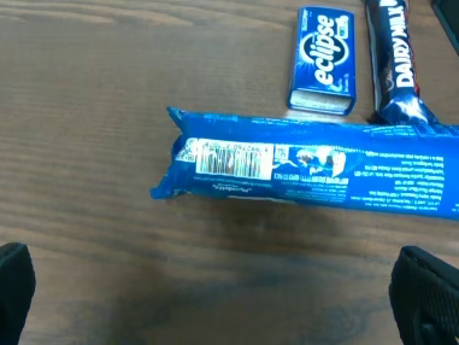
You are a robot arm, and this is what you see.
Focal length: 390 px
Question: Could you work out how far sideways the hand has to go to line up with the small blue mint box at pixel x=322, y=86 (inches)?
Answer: right 2.7

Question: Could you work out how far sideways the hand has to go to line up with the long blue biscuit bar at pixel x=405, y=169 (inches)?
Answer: right 3.7

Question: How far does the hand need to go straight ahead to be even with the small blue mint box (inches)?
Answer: 5.9

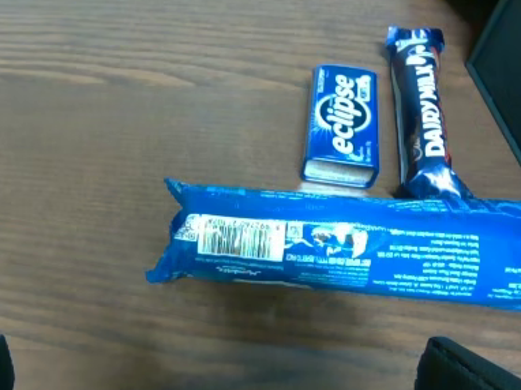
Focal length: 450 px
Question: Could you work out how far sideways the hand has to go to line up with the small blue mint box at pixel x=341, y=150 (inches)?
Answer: right 2.8

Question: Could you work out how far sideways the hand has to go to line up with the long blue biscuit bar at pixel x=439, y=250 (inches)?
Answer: right 3.8

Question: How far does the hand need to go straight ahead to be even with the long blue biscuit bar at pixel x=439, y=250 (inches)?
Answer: 3.4

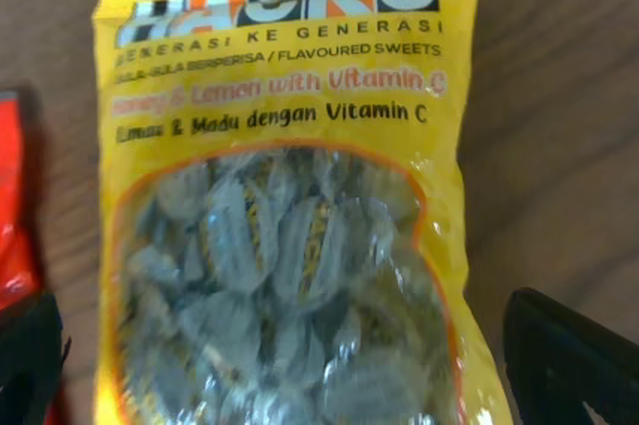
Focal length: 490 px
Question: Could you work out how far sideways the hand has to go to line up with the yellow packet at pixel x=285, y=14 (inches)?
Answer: right 0.1

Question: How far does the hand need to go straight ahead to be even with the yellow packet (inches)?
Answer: 2.4

